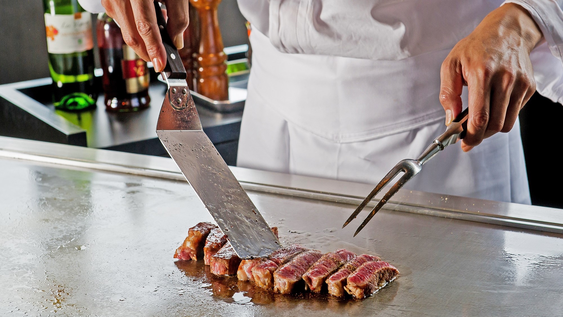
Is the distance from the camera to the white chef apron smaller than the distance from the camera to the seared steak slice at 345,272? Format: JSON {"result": false}
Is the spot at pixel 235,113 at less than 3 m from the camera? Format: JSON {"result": true}
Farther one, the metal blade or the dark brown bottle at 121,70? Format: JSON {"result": "dark brown bottle"}
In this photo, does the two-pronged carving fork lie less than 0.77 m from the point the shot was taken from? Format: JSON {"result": false}
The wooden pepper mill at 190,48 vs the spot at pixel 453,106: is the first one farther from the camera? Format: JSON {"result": true}
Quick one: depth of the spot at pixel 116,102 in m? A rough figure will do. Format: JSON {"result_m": 1.7}
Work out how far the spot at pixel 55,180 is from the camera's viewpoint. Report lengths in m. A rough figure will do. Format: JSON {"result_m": 1.2}
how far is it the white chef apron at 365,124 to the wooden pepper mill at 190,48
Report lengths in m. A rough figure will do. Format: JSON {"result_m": 0.6}
